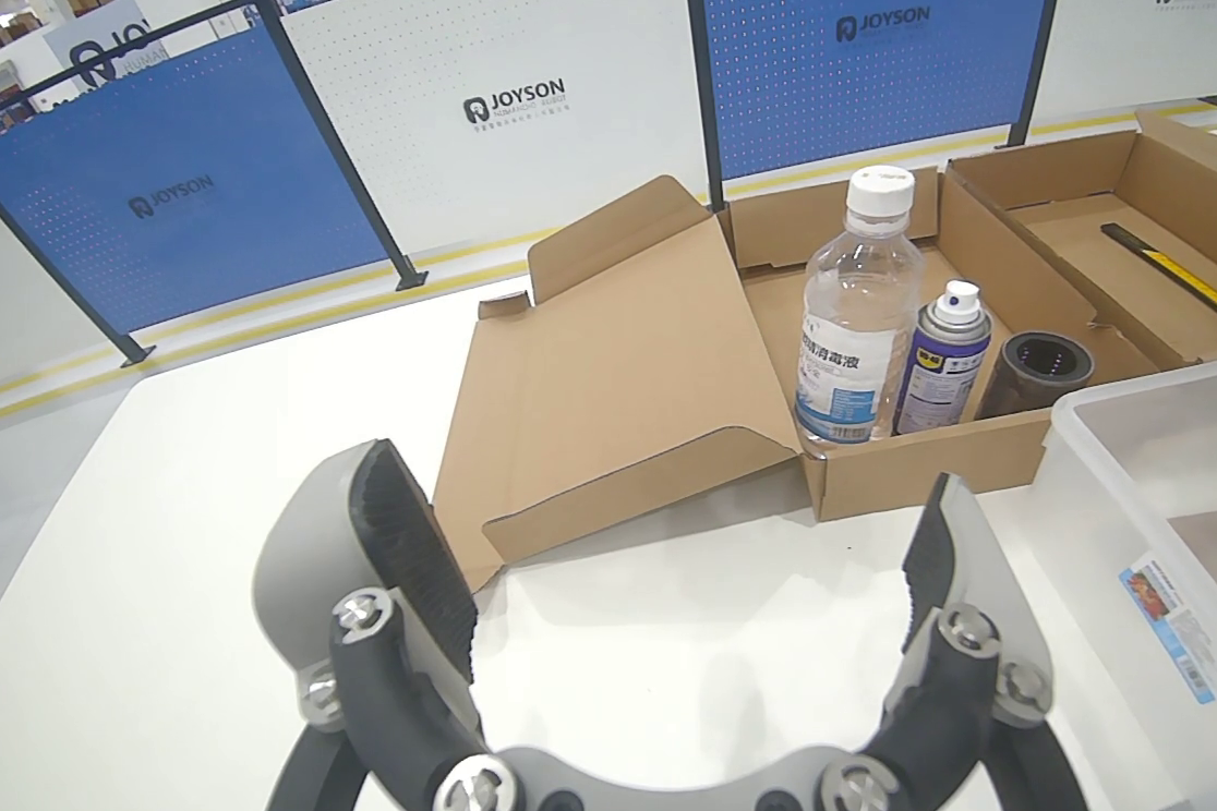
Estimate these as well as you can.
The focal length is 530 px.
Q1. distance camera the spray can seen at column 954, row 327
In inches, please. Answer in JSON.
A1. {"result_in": 11.6}

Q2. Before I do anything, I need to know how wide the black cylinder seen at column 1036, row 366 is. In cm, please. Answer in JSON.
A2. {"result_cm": 5.7}

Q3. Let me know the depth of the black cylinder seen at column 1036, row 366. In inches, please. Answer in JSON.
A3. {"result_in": 12.5}

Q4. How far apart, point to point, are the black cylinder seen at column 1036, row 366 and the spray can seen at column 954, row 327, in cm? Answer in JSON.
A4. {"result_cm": 7.1}

